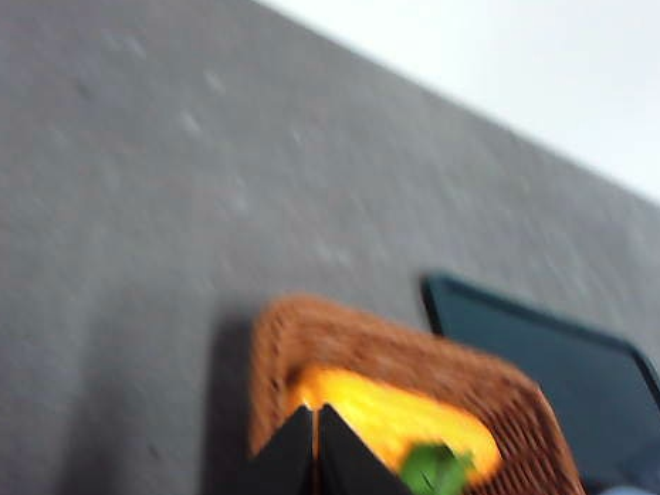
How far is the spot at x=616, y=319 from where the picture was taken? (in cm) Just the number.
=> 67
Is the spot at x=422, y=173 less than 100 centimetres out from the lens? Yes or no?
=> yes
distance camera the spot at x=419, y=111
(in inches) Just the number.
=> 30
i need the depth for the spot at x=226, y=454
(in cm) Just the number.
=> 32
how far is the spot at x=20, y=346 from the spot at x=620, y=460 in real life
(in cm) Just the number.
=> 44
